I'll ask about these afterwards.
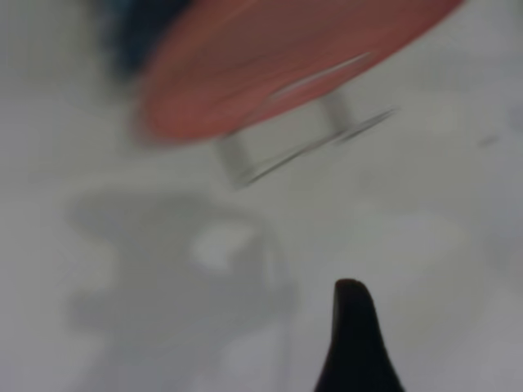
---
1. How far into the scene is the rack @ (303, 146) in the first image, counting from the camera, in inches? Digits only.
15.3
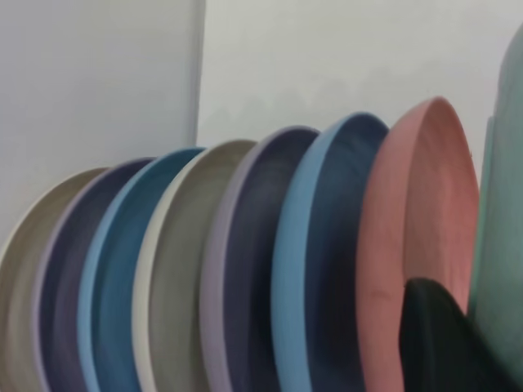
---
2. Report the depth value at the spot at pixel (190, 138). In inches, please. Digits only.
19.5
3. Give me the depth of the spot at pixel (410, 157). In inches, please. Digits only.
7.3
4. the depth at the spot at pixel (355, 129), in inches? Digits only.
10.8
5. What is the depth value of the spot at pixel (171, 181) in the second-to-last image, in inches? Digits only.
14.5
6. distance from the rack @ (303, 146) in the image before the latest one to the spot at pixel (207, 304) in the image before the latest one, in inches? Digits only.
5.5
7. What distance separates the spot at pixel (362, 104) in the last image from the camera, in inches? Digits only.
16.3
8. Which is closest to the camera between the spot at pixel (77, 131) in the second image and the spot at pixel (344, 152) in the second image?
spot at pixel (344, 152) in the second image
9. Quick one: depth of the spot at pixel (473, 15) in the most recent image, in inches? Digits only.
15.3
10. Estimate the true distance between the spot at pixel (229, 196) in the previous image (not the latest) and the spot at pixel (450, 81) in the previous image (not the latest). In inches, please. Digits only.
8.1
